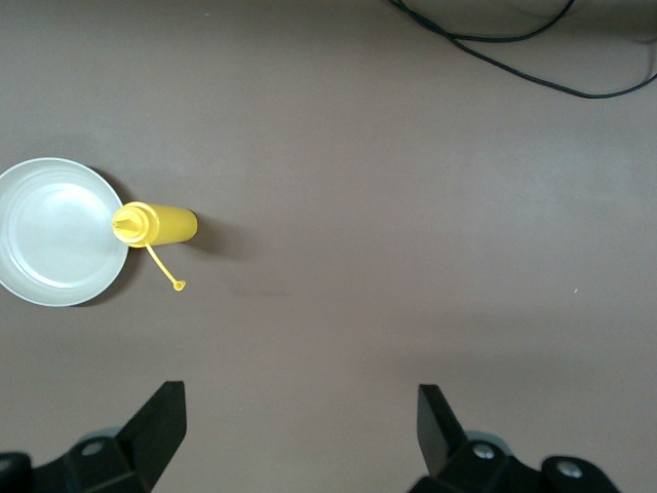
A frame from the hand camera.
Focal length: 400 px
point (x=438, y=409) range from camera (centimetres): 12.6
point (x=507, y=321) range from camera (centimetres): 56.9
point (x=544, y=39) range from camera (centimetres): 54.2
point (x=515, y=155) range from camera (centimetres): 55.3
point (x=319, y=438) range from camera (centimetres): 57.6
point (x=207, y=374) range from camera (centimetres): 56.8
